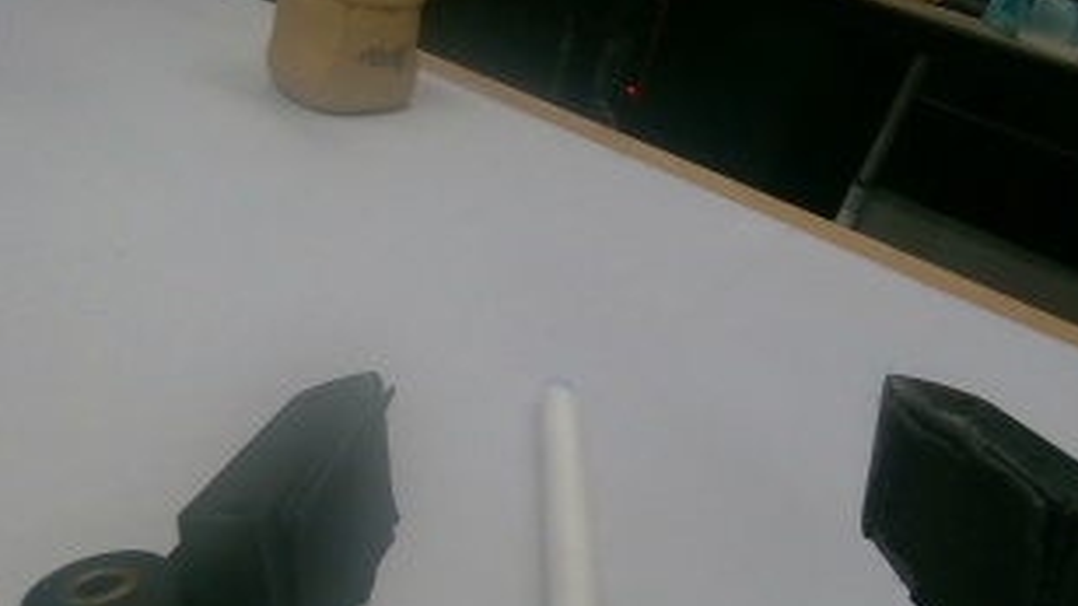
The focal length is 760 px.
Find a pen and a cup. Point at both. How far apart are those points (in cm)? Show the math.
Pen: pixel (572, 597), depth ≈ 18.3 cm
Cup: pixel (344, 43), depth ≈ 41.2 cm
Gap across the image ≈ 27.1 cm
Depth gap = 41.2 − 18.3 = 22.9 cm
Total distance = √(gap across the image² + depth gap²) = √(27.1² + 22.9²) = 35.5 cm
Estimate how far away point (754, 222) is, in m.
0.443
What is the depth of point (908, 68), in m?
1.467
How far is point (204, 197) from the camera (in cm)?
32.1
